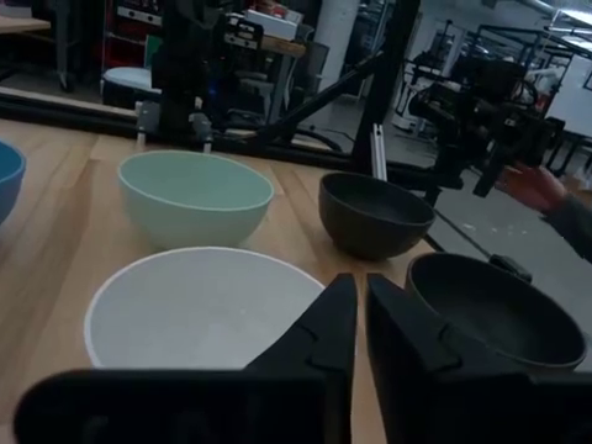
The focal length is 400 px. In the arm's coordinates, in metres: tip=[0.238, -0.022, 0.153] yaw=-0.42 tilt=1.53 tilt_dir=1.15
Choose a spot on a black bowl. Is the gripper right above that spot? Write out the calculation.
Black bowl: pixel (358, 215)
Spot straight below the gripper: below the image
Error right in the image ≈ 0.042 m
Error up in the image ≈ 0.324 m
Image right, in the arm's axes = (cos(yaw), sin(yaw)) = (cos(-0.42), sin(-0.42)) = (0.913, -0.408)
Image up, in the arm's axes = (-sin(yaw), cos(yaw)) = (0.408, 0.913)
Move = error right × image right + error up × image up = 0.042 × (0.913, -0.408) + 0.324 × (0.408, 0.913) = (0.171, 0.279) m
Goal = tip + move = (0.238, -0.022) + (0.171, 0.279) = (0.409, 0.257) m
Distance to move = √(0.171² + 0.279²) = 0.327 m
Lined up (within 0.02 m)? 0.327 ≥ 0.02, so no
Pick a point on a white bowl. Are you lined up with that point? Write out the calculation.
White bowl: pixel (196, 307)
Spot straight below the gripper: below the image
Error right in the image ≈ -0.080 m
Error up in the image ≈ 0.152 m
Image right, in the arm's axes = (cos(yaw), sin(yaw)) = (cos(-0.42), sin(-0.42)) = (0.913, -0.408)
Image up, in the arm's axes = (-sin(yaw), cos(yaw)) = (0.408, 0.913)
Move = error right × image right + error up × image up = -0.080 × (0.913, -0.408) + 0.152 × (0.408, 0.913) = (-0.011, 0.171) m
Goal = tip + move = (0.238, -0.022) + (-0.011, 0.171) = (0.227, 0.149) m
Distance to move = √((-0.011)² + 0.171²) = 0.171 m
Lined up (within 0.02 m)? 0.171 ≥ 0.02, so no
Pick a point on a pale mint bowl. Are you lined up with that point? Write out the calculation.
Pale mint bowl: pixel (196, 196)
Spot straight below the gripper: below the image
Error right in the image ≈ -0.147 m
Error up in the image ≈ 0.365 m
Image right, in the arm's axes = (cos(yaw), sin(yaw)) = (cos(-0.42), sin(-0.42)) = (0.913, -0.408)
Image up, in the arm's axes = (-sin(yaw), cos(yaw)) = (0.408, 0.913)
Move = error right × image right + error up × image up = -0.147 × (0.913, -0.408) + 0.365 × (0.408, 0.913) = (0.015, 0.393) m
Goal = tip + move = (0.238, -0.022) + (0.015, 0.393) = (0.253, 0.371) m
Distance to move = √(0.015² + 0.393²) = 0.393 m
Lined up (within 0.02 m)? 0.393 ≥ 0.02, so no
